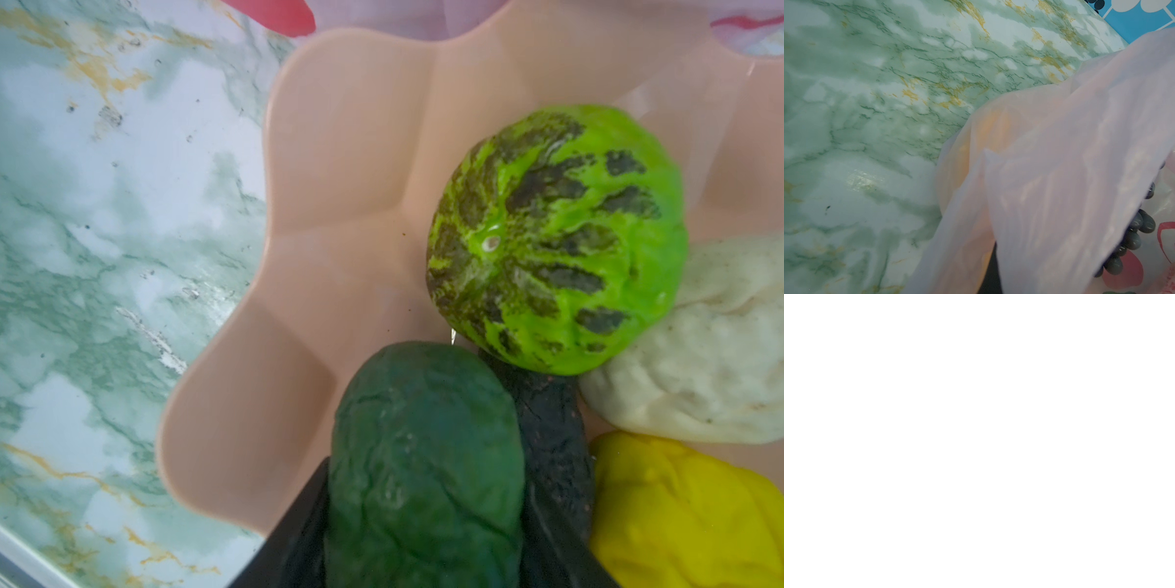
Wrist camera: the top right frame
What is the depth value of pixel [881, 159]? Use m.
around 0.150 m

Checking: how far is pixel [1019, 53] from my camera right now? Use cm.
around 21.8 cm

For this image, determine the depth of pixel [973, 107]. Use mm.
around 182 mm

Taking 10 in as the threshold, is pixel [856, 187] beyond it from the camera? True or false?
false

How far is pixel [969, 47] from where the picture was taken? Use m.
around 0.195 m

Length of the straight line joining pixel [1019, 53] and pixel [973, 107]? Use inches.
around 4.0 in

